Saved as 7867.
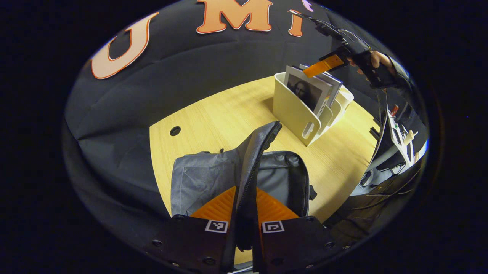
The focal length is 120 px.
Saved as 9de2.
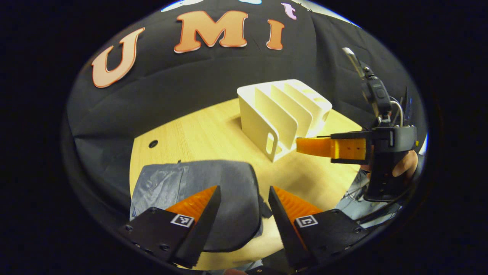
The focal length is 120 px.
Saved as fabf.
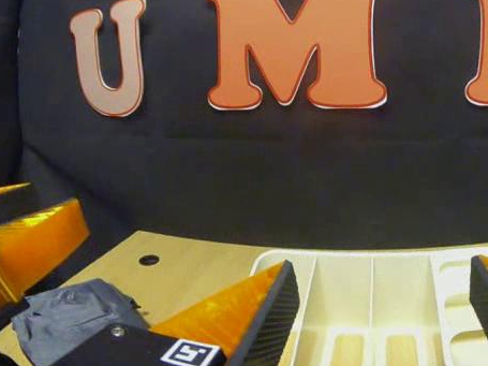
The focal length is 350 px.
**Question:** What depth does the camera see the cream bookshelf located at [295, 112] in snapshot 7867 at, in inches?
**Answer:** Close to 14 inches.

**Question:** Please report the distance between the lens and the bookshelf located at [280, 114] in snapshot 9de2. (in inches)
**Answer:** 15 inches.

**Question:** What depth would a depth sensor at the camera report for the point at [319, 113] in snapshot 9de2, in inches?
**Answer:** The camera is 15 inches from the point at [319, 113] in snapshot 9de2.

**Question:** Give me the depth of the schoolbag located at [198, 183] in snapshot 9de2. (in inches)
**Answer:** 12 inches, roughly.

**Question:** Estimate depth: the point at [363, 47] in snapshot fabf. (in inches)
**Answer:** Its depth is about 22 inches.

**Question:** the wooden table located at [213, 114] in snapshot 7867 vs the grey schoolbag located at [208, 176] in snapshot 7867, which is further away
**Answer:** Probably the wooden table.

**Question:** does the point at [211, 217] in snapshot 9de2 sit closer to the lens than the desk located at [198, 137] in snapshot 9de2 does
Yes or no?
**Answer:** yes

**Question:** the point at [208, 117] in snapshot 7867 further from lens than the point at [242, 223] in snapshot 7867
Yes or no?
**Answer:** yes

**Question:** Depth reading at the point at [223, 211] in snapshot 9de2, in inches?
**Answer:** Roughly 10 inches.

